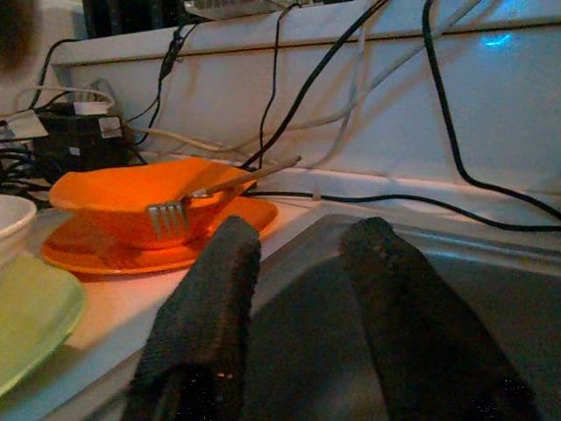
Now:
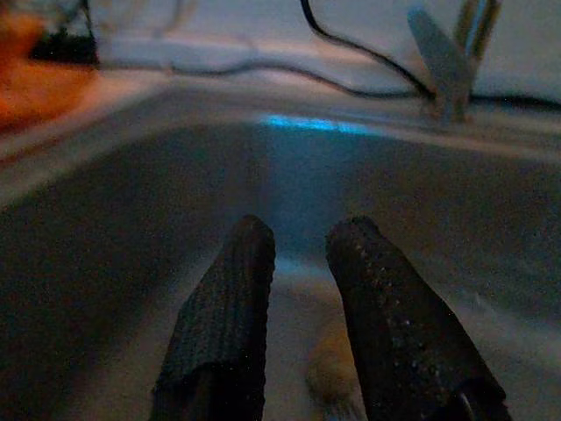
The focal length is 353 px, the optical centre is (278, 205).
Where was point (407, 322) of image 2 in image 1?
on the gripper
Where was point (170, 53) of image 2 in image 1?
[319, 183]
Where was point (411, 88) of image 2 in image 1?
[556, 224]
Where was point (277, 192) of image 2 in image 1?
hidden
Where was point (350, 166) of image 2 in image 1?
[501, 297]
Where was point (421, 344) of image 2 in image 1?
on the gripper
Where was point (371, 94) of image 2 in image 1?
[512, 227]
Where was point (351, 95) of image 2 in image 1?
[489, 225]
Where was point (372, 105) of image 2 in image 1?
[517, 239]
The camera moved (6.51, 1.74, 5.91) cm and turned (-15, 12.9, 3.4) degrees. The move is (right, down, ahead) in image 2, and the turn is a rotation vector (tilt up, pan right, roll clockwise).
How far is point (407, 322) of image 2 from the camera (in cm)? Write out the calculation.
In image 1: it moves with the camera, so can't triangulate
Depth by eye ≈ 6.1 cm
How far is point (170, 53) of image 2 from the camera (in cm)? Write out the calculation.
In image 1: (319, 183)
Lens distortion: small
Corrected for the turn = (319, 183) rotated by (15, -12.9, -3.4) degrees = (234, 86)
Disparity in x = 234 − 170 = 64 px
Pixels from centre = 234 − 278 = -44 px
Depth = (focal length × move right − pixels from centre × move ahead) / disparity = (353 × 6.51 − (-44) × 5.91) / 64 = (2298.03 − (-260.04)) / 64 = 2558.07 / 64 = 40.0 cm
